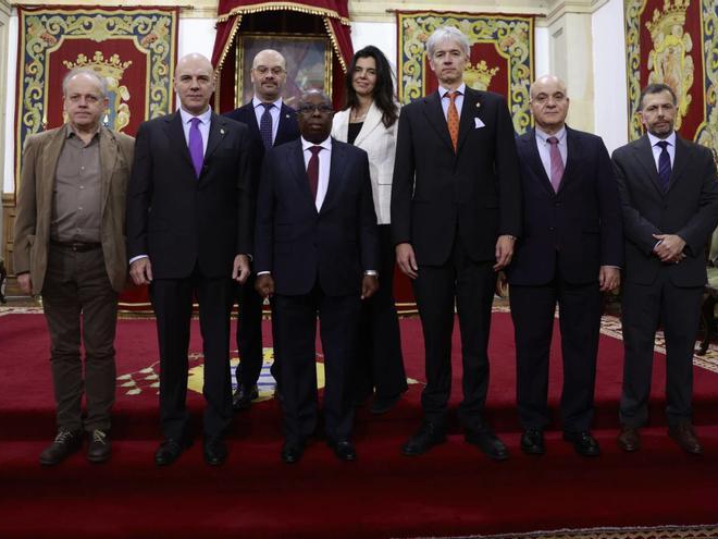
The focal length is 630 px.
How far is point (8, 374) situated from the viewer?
340 cm

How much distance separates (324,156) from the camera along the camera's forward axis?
2413mm

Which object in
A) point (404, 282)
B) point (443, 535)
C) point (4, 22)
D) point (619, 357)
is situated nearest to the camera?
point (443, 535)

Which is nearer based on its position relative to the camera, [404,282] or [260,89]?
[260,89]

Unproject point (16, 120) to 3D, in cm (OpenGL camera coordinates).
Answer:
(-409, 178, -752)

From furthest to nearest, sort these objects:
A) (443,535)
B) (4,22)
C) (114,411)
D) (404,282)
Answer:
(4,22) > (404,282) > (114,411) > (443,535)

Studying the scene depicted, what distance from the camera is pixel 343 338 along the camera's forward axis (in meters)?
2.42

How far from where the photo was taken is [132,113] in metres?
7.55

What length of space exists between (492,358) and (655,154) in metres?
1.69

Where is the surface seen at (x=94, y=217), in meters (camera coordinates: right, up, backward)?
(-0.99, 0.20, -2.36)

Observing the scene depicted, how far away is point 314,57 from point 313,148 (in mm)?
5548

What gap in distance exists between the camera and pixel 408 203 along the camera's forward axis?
2.40m

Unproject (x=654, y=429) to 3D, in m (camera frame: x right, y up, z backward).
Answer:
(1.30, -0.70, -2.74)

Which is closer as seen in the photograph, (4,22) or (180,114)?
(180,114)

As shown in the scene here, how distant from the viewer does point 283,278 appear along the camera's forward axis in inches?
92.5

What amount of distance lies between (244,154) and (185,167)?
226mm

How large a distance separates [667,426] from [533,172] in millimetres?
1287

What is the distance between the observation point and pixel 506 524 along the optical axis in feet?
7.10

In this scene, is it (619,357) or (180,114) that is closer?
(180,114)

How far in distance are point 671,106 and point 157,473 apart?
251 centimetres

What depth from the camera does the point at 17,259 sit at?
7.67 feet

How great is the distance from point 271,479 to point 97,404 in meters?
0.73

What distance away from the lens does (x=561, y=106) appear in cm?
242
